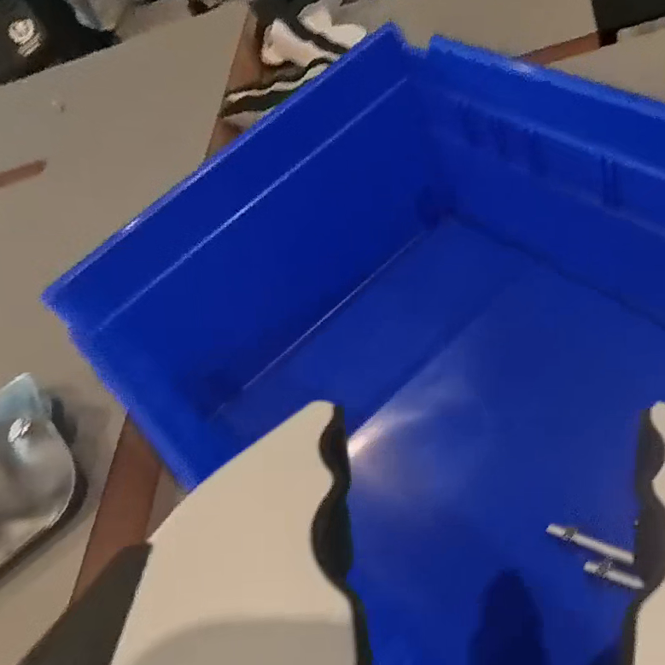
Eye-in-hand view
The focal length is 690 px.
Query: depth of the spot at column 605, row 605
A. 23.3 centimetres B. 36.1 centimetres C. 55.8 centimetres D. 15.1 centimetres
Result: A. 23.3 centimetres
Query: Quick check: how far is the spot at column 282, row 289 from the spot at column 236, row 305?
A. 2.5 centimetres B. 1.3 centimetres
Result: A. 2.5 centimetres
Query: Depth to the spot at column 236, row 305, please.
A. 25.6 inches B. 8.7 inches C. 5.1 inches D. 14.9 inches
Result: D. 14.9 inches
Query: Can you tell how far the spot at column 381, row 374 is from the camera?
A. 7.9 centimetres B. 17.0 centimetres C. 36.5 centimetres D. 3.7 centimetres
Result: C. 36.5 centimetres
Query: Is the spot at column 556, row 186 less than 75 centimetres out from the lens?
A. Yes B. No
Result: A. Yes
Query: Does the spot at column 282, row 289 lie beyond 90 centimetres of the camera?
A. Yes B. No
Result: B. No
